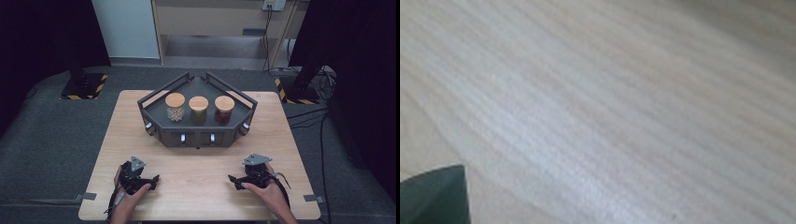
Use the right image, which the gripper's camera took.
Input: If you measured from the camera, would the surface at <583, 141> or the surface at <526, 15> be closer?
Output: The surface at <583, 141>
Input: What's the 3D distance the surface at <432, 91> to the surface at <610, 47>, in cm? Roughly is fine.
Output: ~5 centimetres
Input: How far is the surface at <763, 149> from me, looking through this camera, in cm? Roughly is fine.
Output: ~11 centimetres
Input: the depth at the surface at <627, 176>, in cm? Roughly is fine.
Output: ~11 centimetres
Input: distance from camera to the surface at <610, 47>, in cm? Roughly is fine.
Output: ~13 centimetres
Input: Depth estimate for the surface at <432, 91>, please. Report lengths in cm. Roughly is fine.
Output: ~12 centimetres
